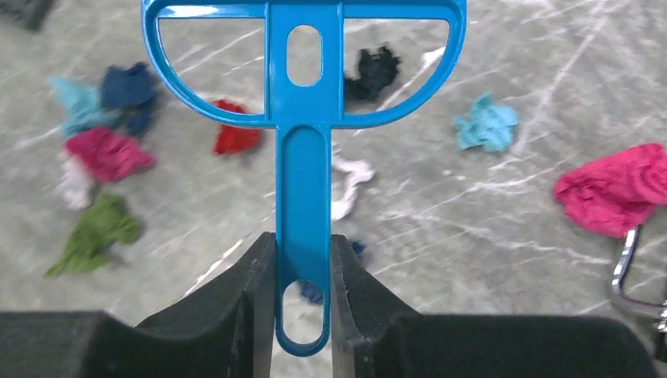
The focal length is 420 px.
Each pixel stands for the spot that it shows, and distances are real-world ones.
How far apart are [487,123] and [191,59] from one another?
0.239m

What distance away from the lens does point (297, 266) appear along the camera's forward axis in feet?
0.453

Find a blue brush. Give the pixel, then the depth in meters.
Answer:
(304, 175), 0.138 meters

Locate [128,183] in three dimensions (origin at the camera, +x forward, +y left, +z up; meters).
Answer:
(0.334, 0.167, 0.004)

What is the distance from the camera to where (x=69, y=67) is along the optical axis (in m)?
0.355

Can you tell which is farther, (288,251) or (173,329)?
(288,251)

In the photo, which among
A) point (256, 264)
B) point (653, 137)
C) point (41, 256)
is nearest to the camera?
point (256, 264)

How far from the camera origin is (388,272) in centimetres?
30.6

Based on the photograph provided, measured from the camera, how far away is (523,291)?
29.6cm

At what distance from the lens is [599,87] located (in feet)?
1.022

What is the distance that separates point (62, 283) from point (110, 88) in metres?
0.162

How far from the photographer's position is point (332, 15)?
13.8 cm

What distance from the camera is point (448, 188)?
31.1cm

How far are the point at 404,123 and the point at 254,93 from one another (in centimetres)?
12.1

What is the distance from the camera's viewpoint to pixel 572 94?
313 mm

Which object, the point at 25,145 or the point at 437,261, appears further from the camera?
the point at 25,145

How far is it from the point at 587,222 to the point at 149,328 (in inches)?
11.22

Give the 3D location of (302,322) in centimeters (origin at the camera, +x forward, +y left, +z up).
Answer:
(30.6, 2.3, -9.8)
